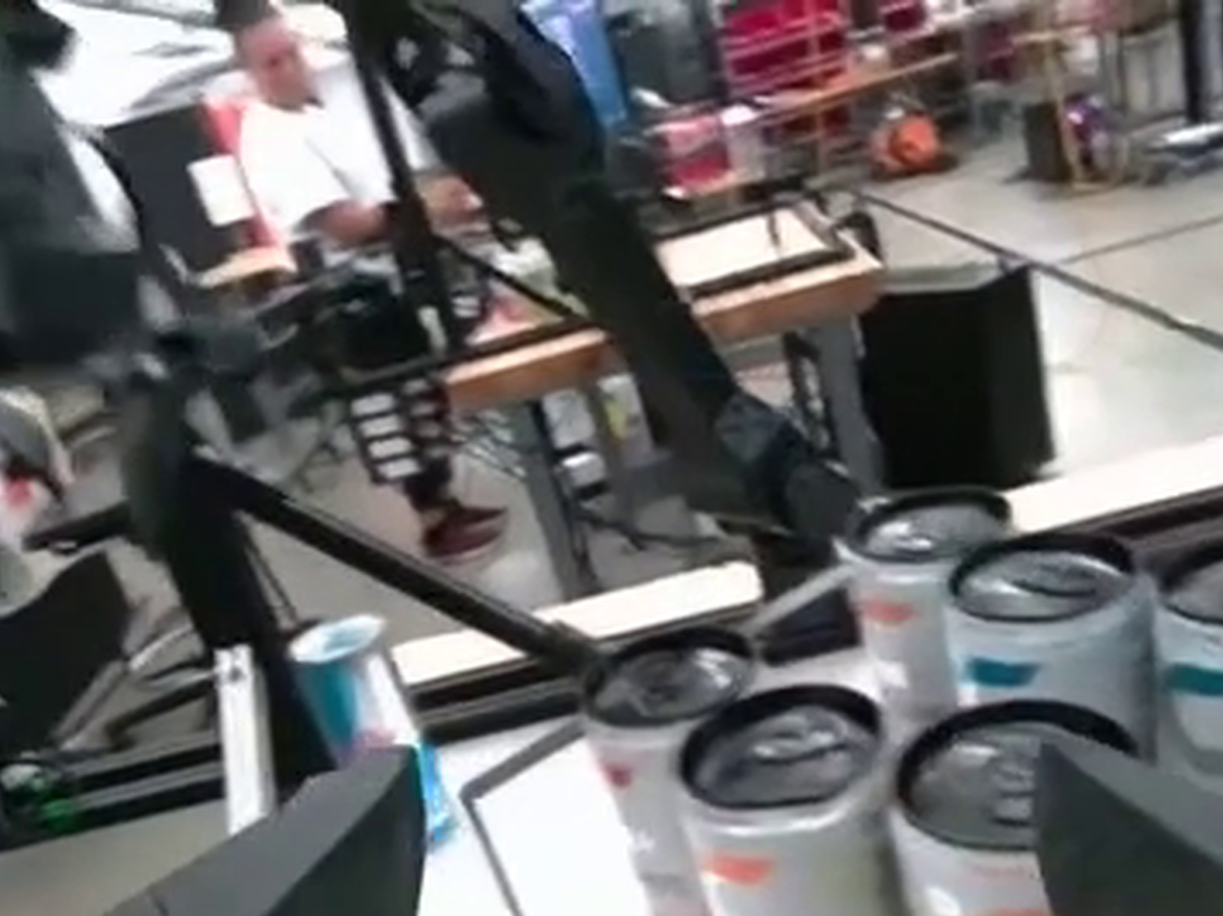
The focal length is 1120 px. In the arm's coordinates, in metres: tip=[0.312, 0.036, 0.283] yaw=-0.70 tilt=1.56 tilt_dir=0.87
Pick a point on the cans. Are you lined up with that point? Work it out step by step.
Cans: pixel (973, 831)
Spot straight below the gripper: below the image
Gap right in the image: about 0.041 m
Gap up in the image: about 0.103 m
Image right, in the arm's axes = (cos(yaw), sin(yaw)) = (cos(-0.70), sin(-0.70)) = (0.765, -0.644)
Image up, in the arm's axes = (-sin(yaw), cos(yaw)) = (0.644, 0.765)
Move = gap right * image right + gap up * image up = 0.041 * (0.765, -0.644) + 0.103 * (0.644, 0.765) = (0.098, 0.052) m
Goal = tip + move = (0.312, 0.036) + (0.098, 0.052) = (0.410, 0.088) m
Distance to move = sqrt(0.098^2 + 0.052^2) = 0.111 m
Lined up (within 0.02 m)? 0.111 >= 0.02, so no
